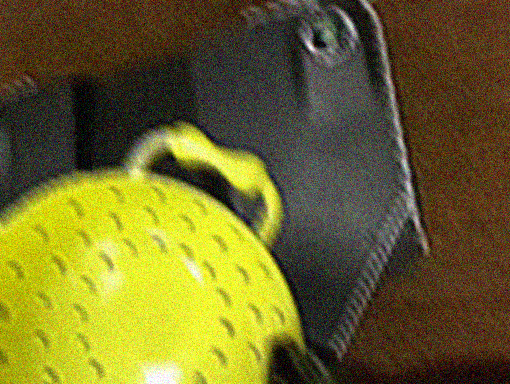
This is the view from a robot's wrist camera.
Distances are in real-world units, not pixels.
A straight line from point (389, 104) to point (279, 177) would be 14.1 centimetres long.
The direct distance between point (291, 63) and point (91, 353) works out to 37.2 centimetres.
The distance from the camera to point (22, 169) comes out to 54.0 centimetres.
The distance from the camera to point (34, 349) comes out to 13.9 centimetres.
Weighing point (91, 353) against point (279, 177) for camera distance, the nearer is point (91, 353).
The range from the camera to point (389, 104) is 39.7 centimetres.
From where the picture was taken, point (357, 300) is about 37.8 centimetres away.
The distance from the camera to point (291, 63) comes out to 43.0 centimetres.
